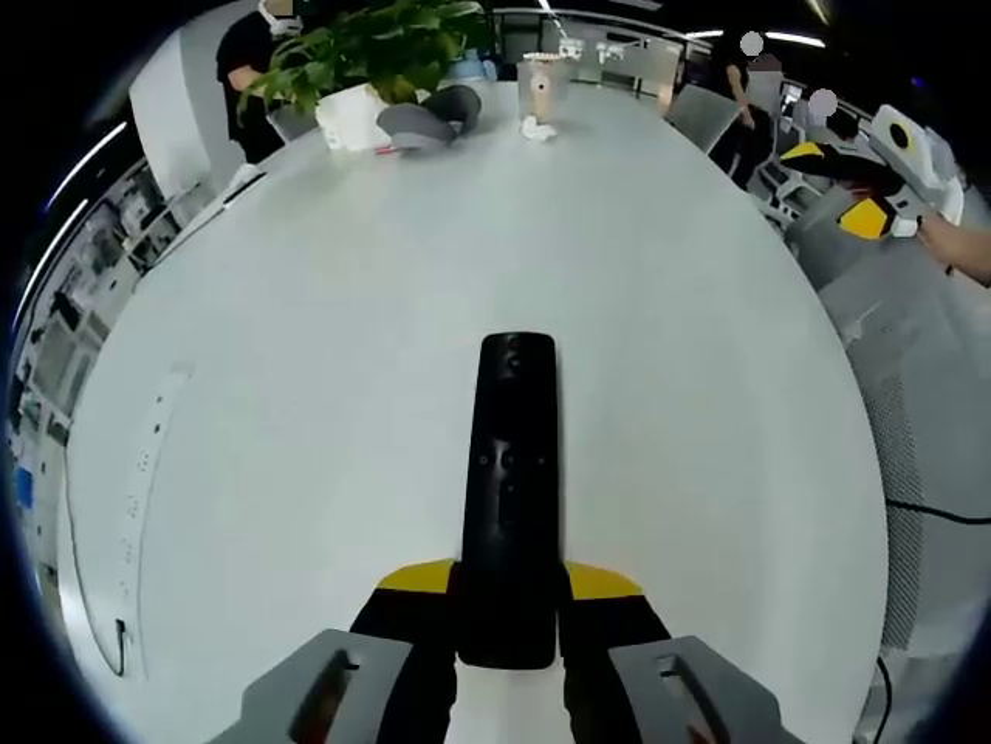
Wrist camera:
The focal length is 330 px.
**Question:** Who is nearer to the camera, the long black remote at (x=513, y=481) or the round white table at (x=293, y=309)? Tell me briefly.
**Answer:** Should be the long black remote.

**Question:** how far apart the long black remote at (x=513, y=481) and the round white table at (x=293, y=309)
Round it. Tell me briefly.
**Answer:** Roughly 8 inches.

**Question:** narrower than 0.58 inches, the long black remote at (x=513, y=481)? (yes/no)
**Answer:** no

